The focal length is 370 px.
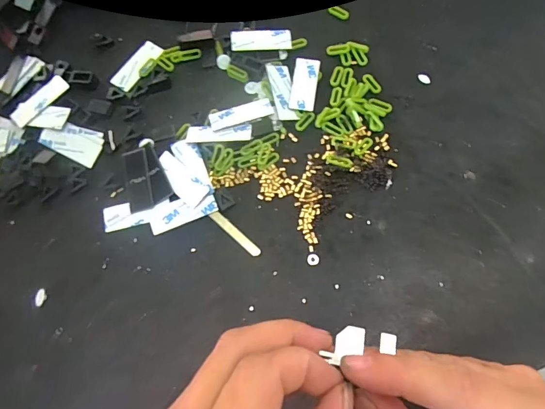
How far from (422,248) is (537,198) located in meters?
0.096

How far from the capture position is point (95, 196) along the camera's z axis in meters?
0.290

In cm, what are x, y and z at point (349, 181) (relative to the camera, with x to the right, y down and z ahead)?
(5.9, -1.7, 28.4)

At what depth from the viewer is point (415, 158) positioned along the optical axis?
0.948 ft

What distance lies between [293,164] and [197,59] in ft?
0.425

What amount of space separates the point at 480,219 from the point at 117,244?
0.891 feet

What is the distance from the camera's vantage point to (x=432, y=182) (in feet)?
0.927

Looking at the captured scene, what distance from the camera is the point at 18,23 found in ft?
1.077

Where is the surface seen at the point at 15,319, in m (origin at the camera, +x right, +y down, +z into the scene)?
(-0.186, 0.084, 0.268)

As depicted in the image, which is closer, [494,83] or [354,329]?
[354,329]

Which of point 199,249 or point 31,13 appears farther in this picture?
point 31,13

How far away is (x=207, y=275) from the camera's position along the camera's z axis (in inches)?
10.59

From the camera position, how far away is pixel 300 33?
325 millimetres

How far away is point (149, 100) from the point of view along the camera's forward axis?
316 mm

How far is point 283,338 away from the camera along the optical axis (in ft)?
0.582

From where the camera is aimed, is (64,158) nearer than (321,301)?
No

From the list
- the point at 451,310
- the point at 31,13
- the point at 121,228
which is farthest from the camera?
the point at 31,13

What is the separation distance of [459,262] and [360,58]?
0.183 metres

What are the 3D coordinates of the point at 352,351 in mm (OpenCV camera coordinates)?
(40, 74, 186)

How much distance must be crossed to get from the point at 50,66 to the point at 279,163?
218mm

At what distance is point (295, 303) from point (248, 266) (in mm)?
42

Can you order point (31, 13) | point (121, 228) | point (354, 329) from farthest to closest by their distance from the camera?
point (31, 13), point (121, 228), point (354, 329)

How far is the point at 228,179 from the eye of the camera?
290 millimetres
